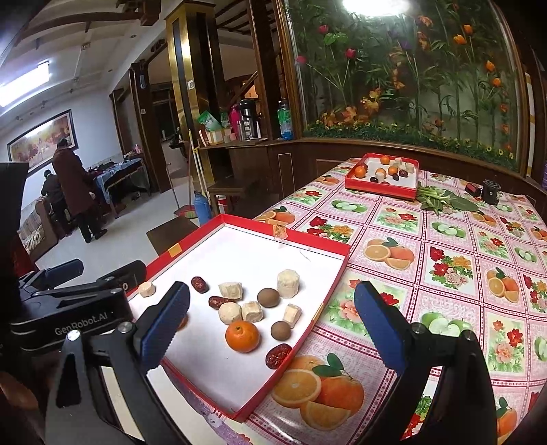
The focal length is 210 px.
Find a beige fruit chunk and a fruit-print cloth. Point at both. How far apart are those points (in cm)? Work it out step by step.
Beige fruit chunk: pixel (251, 311), depth ≈ 21.0 cm
Fruit-print cloth: pixel (431, 269), depth ≈ 24.9 cm
Difference in the image plane ≈ 26.8 cm
Depth difference = 24.9 - 21.0 = 3.9 cm
Straight-line distance = √(difference in the image plane² + depth difference²) = √(26.8² + 3.9²) = 27.1 cm
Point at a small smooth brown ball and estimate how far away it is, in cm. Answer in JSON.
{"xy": [268, 297], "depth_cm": 22.9}
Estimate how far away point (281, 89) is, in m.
1.486
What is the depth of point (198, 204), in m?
1.834
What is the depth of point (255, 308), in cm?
21.2
